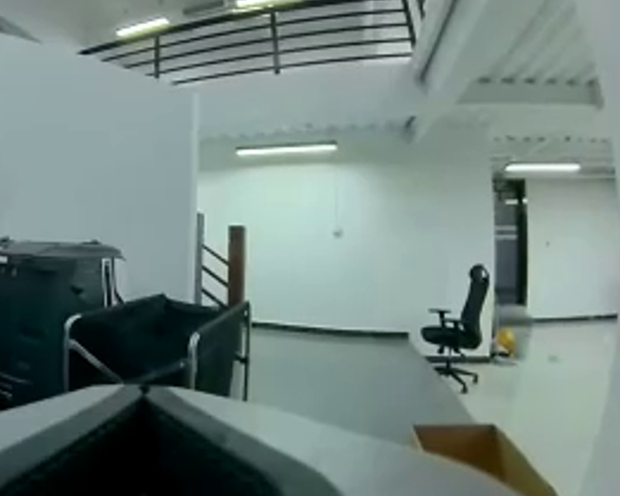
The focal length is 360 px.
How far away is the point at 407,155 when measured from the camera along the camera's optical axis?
463.9cm

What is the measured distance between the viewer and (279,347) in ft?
12.47

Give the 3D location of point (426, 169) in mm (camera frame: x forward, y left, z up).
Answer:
(4632, -1452, 919)

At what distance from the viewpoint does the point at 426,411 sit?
2558 mm

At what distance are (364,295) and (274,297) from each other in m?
1.10

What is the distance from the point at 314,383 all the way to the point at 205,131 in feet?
10.18

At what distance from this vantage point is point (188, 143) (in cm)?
191.3

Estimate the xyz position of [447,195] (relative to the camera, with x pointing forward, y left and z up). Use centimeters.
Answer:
(461.4, -168.6, 59.6)

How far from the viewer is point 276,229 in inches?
184.68

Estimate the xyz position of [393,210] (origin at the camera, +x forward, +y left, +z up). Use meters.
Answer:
(4.633, -1.013, 0.445)

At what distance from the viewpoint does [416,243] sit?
4.62 meters

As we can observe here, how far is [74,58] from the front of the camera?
1882mm

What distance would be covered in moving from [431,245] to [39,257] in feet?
14.06

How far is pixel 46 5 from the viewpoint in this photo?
4240 millimetres

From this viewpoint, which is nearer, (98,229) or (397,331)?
(98,229)

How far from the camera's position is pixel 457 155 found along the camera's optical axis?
15.187ft

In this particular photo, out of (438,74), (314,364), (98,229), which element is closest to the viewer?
(98,229)

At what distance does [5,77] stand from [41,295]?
2.14 meters

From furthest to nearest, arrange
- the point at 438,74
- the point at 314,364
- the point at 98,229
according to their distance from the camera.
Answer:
the point at 314,364
the point at 438,74
the point at 98,229

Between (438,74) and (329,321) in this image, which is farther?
(329,321)

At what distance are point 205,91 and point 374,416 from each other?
3343 millimetres

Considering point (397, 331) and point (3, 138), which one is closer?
point (3, 138)

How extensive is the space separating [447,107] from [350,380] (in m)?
2.56
